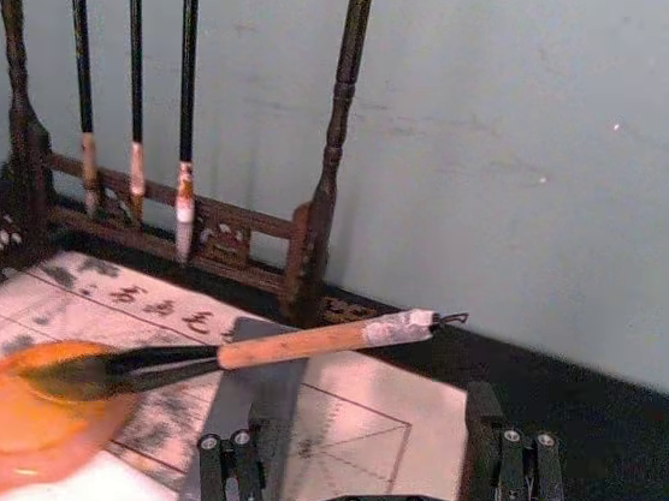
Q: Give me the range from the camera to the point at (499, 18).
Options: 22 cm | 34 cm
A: 34 cm
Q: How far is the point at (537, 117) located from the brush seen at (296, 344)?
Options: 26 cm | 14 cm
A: 26 cm
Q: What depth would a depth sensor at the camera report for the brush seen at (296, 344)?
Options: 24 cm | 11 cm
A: 24 cm
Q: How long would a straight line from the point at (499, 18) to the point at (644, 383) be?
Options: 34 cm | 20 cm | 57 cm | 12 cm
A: 34 cm
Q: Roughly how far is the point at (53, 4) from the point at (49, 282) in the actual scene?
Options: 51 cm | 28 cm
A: 28 cm
